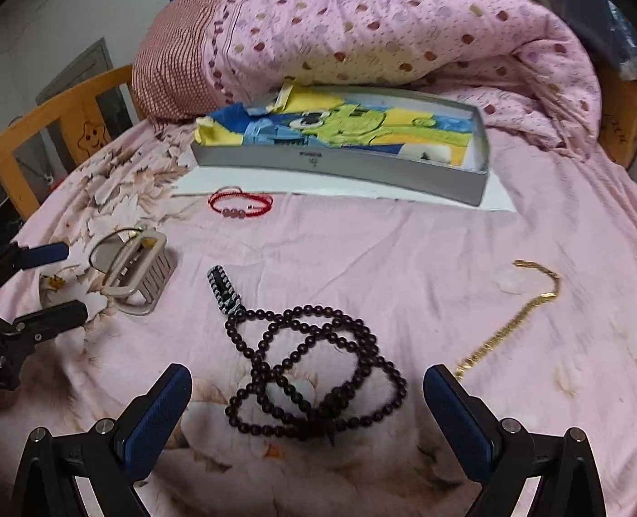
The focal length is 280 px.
Seen from the camera, which is farther off, pixel (354, 299) or the grey box at (344, 171)? Use a full sentence.
=> As for pixel (354, 299) and the grey box at (344, 171), the farther away is the grey box at (344, 171).
Between the grey box at (344, 171) and the black-and-white tassel at (224, 289), what's the distance, in mm? No need to be exact. Use a full sentence.
=> The black-and-white tassel at (224, 289) lies at a distance from the grey box at (344, 171) of about 157 mm.
What distance separates pixel (70, 342) from pixel (182, 168), in mm? No need to be exact. Tell me briefly.
=> The estimated distance from pixel (182, 168) to pixel (70, 342) is 270 mm.
I want to know how far pixel (513, 354) is from the camera. (Unit: mm) No need to be exact. Tell me briefly.
=> Measured from the camera, pixel (513, 354) is 120 mm away.
How far would I have to move to get from pixel (513, 354) to pixel (272, 466) in a straight line, in mm? No need to be exact. Tell me briefly.
=> Pixel (513, 354) and pixel (272, 466) are 138 mm apart.
distance from camera to the black-and-white tassel at (224, 289), in mm? No need to be exact. Use a full sentence.
=> Looking through the camera, the black-and-white tassel at (224, 289) is about 176 mm away.
